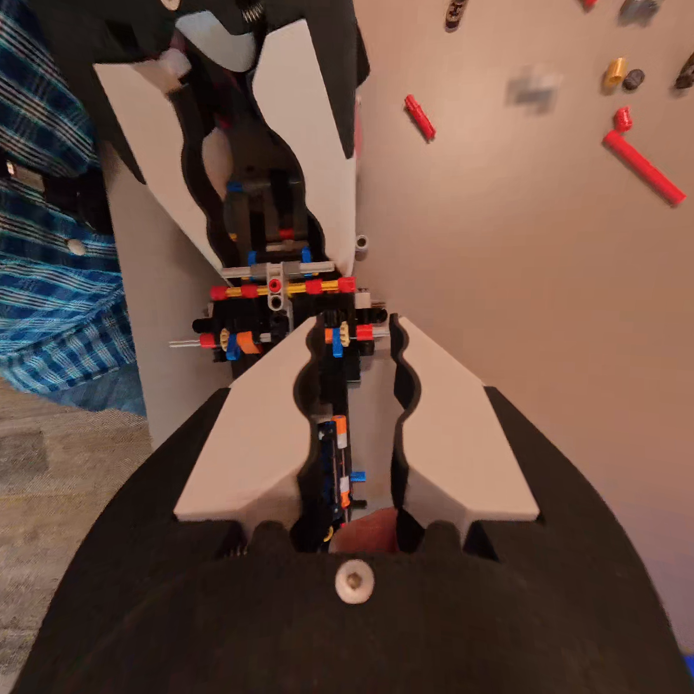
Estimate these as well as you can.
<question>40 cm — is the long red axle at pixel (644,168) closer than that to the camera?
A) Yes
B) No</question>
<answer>A)</answer>
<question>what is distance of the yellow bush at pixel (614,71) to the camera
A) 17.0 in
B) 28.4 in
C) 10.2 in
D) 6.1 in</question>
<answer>D)</answer>
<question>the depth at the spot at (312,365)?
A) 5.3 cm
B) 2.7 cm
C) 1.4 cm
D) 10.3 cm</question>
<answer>D)</answer>
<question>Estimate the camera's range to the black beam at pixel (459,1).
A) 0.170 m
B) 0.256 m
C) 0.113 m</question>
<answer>A)</answer>
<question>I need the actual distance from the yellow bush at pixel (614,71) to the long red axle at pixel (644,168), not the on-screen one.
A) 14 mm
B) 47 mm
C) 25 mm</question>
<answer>B)</answer>
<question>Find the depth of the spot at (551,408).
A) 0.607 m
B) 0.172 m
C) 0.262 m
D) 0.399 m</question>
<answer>B)</answer>
